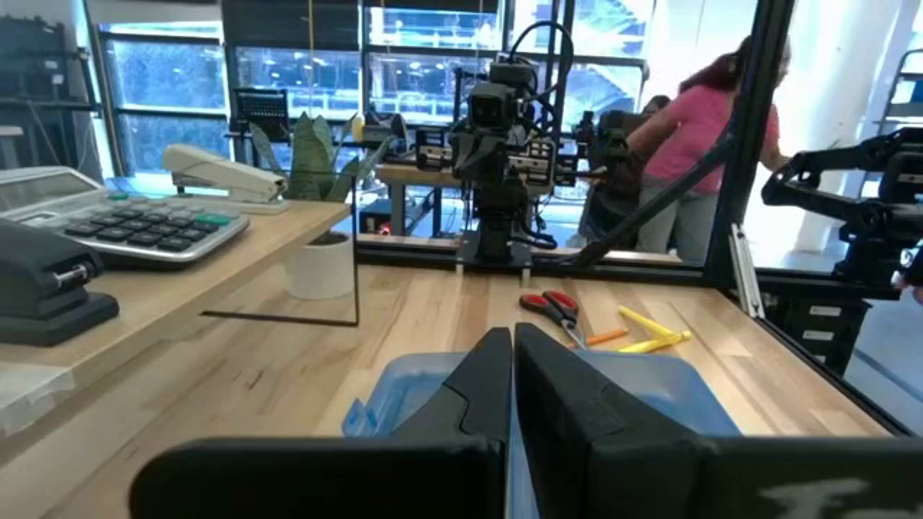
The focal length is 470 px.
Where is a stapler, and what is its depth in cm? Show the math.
Position in the image: (254, 186)
Edges: (161, 164), (287, 206)
Size in pixels = √((287 − 161)² + (206 − 164)²) = 133 px
Physical size ≈ 12.2 cm
Depth = focal length × physical size ÷ size in pixels = 470 × 12.2 ÷ 133 = 43.1 cm
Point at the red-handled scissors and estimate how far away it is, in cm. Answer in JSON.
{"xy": [553, 303], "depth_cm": 62.8}
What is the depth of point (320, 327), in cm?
55.0
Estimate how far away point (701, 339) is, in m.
0.572
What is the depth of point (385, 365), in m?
0.439
